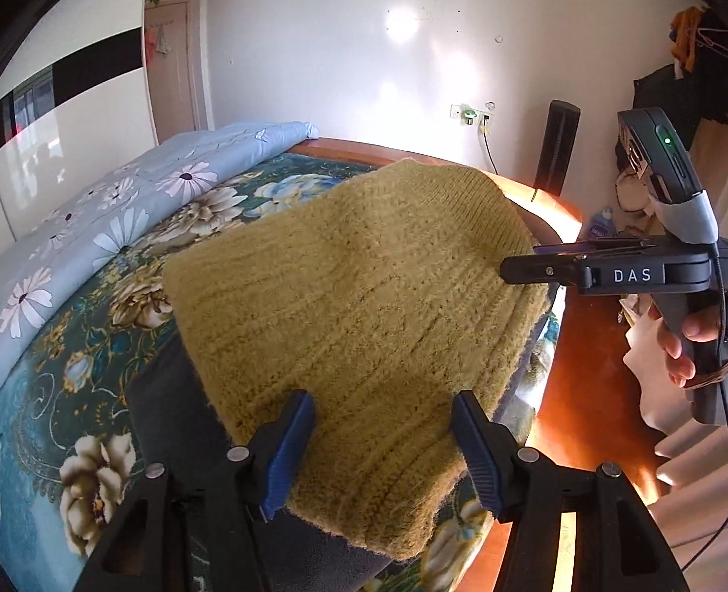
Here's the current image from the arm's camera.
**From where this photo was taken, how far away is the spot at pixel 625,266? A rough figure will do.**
I'd estimate 11 cm.

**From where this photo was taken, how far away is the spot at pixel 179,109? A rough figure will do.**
I'd estimate 244 cm.

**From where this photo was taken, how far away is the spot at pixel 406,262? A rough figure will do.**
I'd estimate 18 cm.

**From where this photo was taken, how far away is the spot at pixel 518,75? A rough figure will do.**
I'd estimate 110 cm.

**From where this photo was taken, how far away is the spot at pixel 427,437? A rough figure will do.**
I'd estimate 10 cm.

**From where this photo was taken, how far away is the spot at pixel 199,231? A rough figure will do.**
I'd estimate 48 cm.

